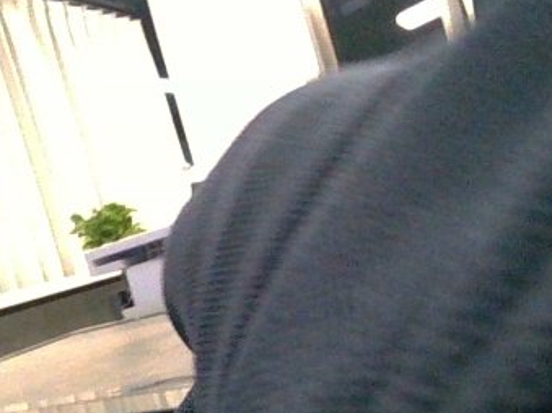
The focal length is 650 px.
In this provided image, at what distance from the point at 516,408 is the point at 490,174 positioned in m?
0.024

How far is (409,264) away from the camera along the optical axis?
0.223ft

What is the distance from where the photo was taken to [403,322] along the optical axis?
6.4cm

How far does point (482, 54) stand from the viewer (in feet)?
0.253

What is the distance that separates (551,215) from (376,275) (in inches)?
0.69

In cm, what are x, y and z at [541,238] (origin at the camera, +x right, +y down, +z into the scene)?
(2.3, 0.3, 6.1)

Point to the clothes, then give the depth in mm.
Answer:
(455,317), 61 mm

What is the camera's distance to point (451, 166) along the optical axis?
0.072 m

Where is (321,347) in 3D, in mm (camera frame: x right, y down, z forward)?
(5, 15, 70)

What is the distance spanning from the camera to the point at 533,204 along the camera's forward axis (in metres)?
0.063

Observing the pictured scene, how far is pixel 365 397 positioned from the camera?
0.207 feet

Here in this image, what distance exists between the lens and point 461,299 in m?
0.062

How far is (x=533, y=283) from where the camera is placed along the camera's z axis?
0.193 ft
